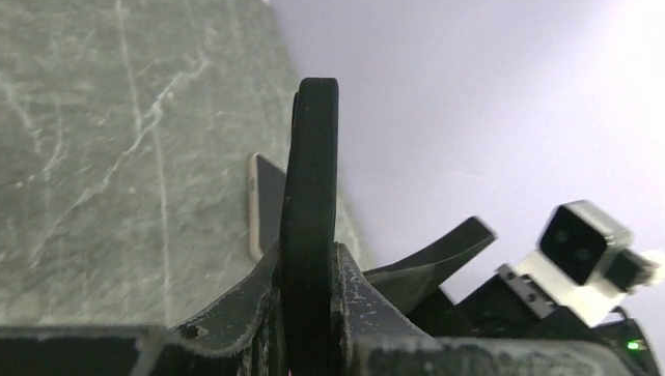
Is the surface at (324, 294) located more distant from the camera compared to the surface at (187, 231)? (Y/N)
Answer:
N
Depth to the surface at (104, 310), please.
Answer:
The camera is 13.1 inches from the surface at (104, 310).
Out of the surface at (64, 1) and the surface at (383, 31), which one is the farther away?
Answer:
The surface at (383, 31) is further away.
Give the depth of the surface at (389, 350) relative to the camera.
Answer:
1.3 inches or so.
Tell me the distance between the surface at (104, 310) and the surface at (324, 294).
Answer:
I'd say 11.7 inches.
